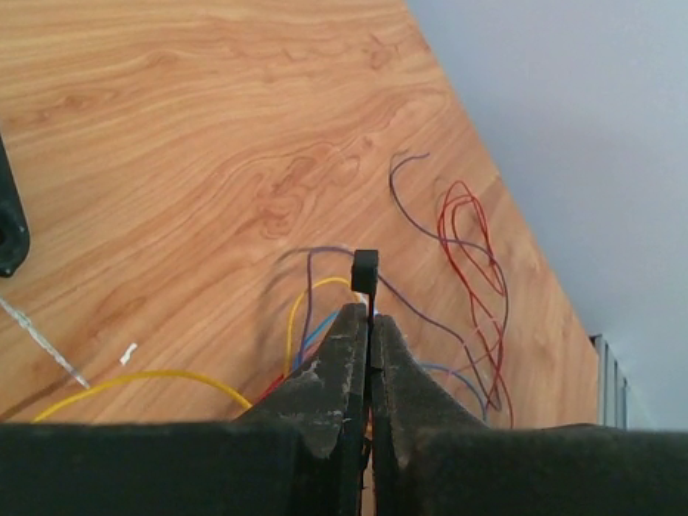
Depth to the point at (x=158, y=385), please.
approximately 8.2 inches
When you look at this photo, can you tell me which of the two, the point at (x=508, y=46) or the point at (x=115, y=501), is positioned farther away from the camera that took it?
the point at (x=508, y=46)
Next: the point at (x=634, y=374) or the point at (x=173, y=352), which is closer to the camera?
the point at (x=173, y=352)
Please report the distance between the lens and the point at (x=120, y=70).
approximately 9.9 inches
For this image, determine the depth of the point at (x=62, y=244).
approximately 7.8 inches
